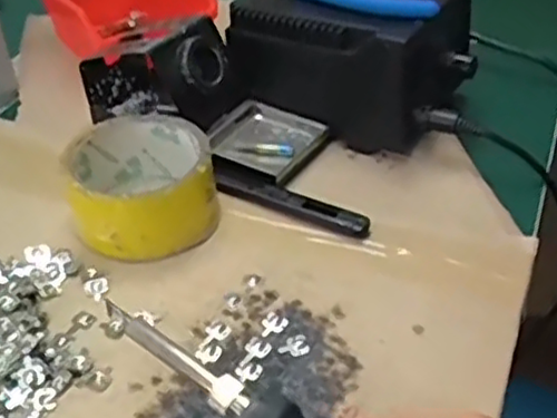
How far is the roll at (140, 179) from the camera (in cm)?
45.4
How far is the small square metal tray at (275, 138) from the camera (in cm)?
51.5
